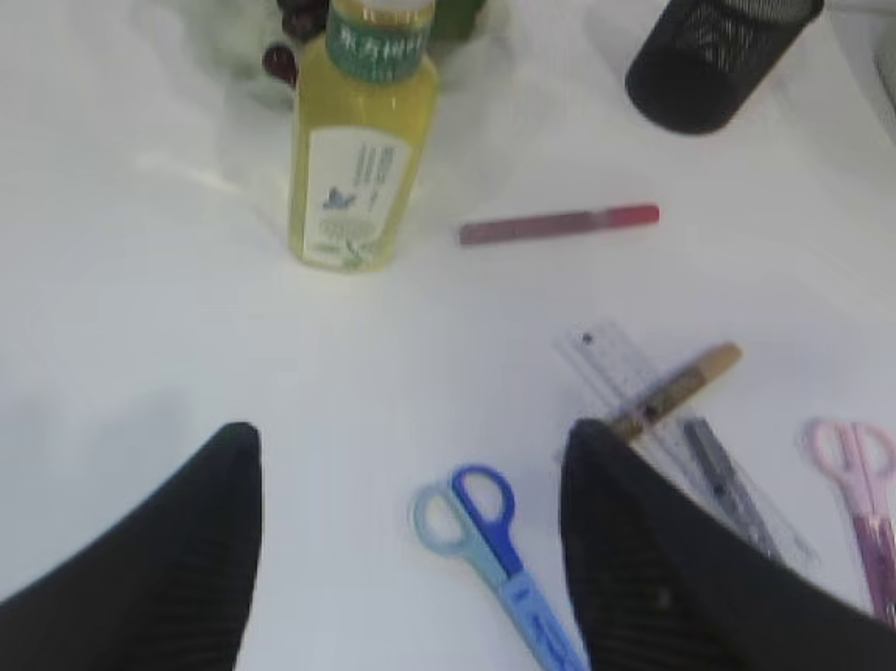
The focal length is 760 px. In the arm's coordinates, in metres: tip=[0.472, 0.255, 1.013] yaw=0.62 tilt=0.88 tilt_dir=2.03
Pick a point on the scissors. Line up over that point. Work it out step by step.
Scissors: pixel (482, 545)
Spot straight below the gripper: (294, 614)
Offset right in the picture ≈ 0.085 m
Offset up in the picture ≈ 0.030 m
Picture right, in the arm's axes = (cos(yaw), sin(yaw)) = (cos(0.62), sin(0.62)) = (0.814, 0.581)
Picture up, in the arm's axes = (-sin(yaw), cos(yaw)) = (-0.581, 0.814)
Move = offset right × picture right + offset up × picture up = 0.085 × (0.814, 0.581) + 0.030 × (-0.581, 0.814) = (0.052, 0.074) m
Goal = tip + move = (0.472, 0.255) + (0.052, 0.074) = (0.524, 0.329) m
Distance to move = √(0.052² + 0.074²) = 0.090 m
Lined up to begin with (within 0.02 m)? 0.090 ≥ 0.02, so no
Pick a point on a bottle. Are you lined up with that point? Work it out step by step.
Bottle: pixel (368, 87)
Spot straight below the gripper: (294, 614)
Offset right in the picture ≈ 0.007 m
Offset up in the picture ≈ 0.185 m
Picture right, in the arm's axes = (cos(yaw), sin(yaw)) = (cos(0.62), sin(0.62)) = (0.814, 0.581)
Picture up, in the arm's axes = (-sin(yaw), cos(yaw)) = (-0.581, 0.814)
Move = offset right × picture right + offset up × picture up = 0.007 × (0.814, 0.581) + 0.185 × (-0.581, 0.814) = (-0.102, 0.155) m
Goal = tip + move = (0.472, 0.255) + (-0.102, 0.155) = (0.370, 0.410) m
Distance to move = √((-0.102)² + 0.155²) = 0.186 m
Lined up (within 0.02 m)? 0.186 ≥ 0.02, so no
